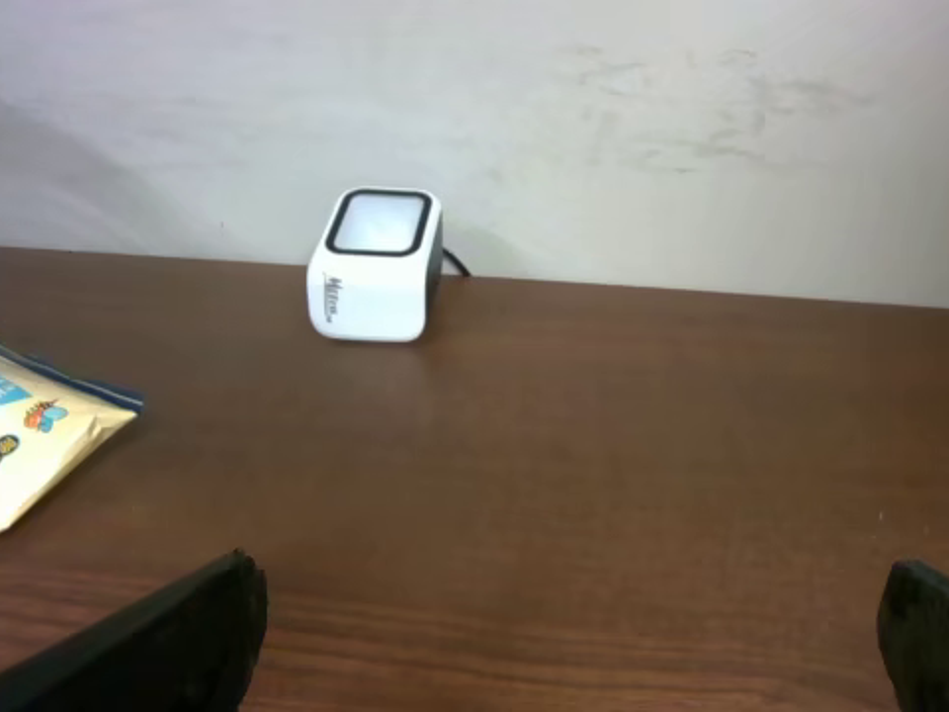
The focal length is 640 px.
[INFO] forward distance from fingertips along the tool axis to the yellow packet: 21.8 cm
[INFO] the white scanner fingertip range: 42.3 cm
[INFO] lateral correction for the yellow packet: left
